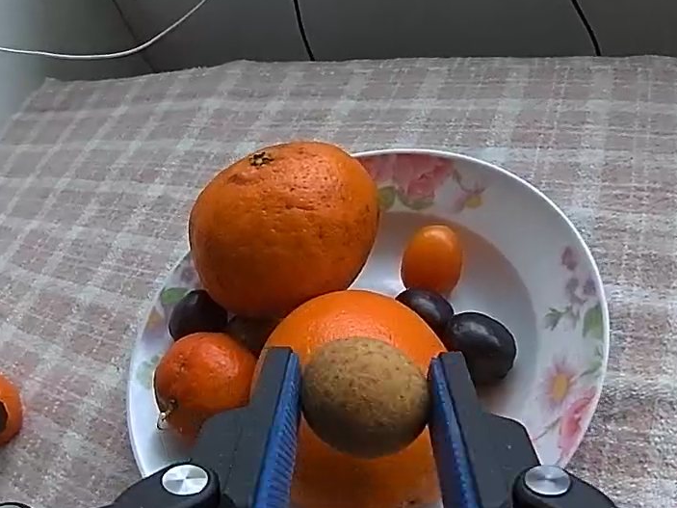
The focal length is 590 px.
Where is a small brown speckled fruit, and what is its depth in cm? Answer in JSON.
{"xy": [360, 393], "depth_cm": 10.7}
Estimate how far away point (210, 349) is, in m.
0.189
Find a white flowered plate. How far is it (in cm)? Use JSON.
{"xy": [532, 272], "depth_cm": 20.9}
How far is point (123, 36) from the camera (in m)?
0.628
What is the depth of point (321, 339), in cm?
16.3
